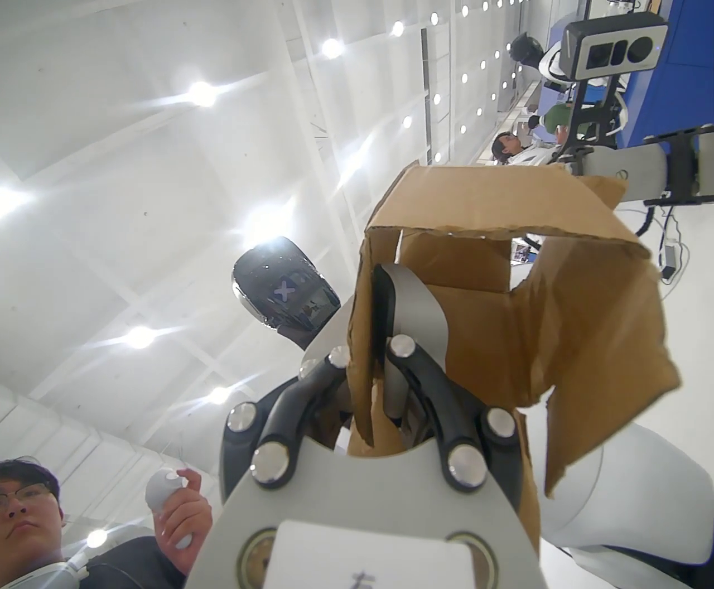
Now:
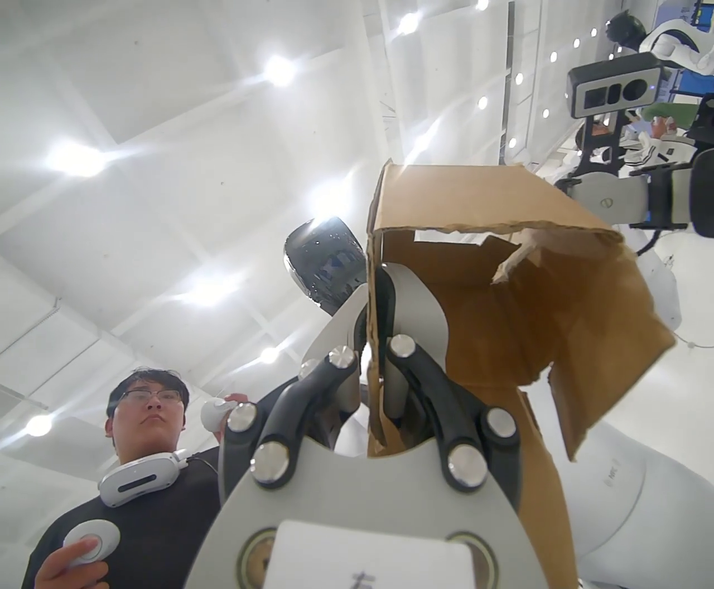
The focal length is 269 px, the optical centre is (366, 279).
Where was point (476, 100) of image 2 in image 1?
[401, 120]
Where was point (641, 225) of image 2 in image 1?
moved
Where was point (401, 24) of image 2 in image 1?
[323, 49]
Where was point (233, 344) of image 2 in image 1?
[177, 388]
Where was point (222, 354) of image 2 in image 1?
[166, 401]
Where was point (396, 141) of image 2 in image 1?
[330, 160]
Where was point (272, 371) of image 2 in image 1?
[226, 410]
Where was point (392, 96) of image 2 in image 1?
[322, 117]
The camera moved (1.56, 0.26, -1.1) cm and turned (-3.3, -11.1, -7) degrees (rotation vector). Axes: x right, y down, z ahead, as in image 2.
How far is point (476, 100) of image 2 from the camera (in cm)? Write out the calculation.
Match in image 1: (401, 120)
Lens distortion: small
Without the rotation = (401, 120) rotated by (3.3, 11.1, 7) degrees = (481, 98)
Shift in x = 481 - 476 = 5 px, too small to triangulate
Depth by eye ≈ 476.8 cm
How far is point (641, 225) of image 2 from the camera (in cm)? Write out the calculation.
Match in image 1: it moved, so can't triangulate
Depth by eye ≈ 20.9 cm
